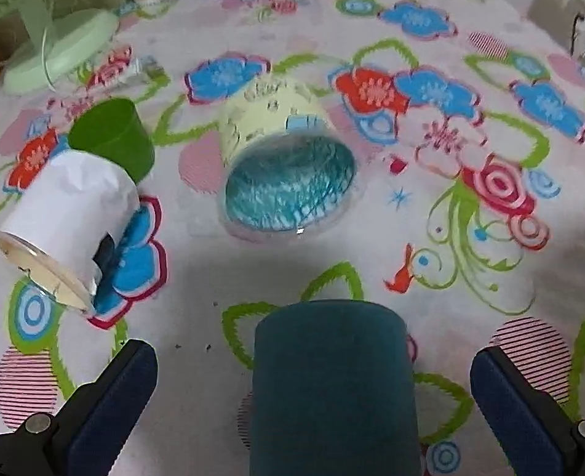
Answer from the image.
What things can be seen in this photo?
several cups, floral cloth, gripper fingers
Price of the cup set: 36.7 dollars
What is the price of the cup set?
The cup set costs 36.7 dollars.
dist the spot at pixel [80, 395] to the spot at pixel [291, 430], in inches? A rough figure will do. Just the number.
3
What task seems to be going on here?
The gripper seems to be reaching to pick up a cup.
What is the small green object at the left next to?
It is next to a white cup lying on its side.
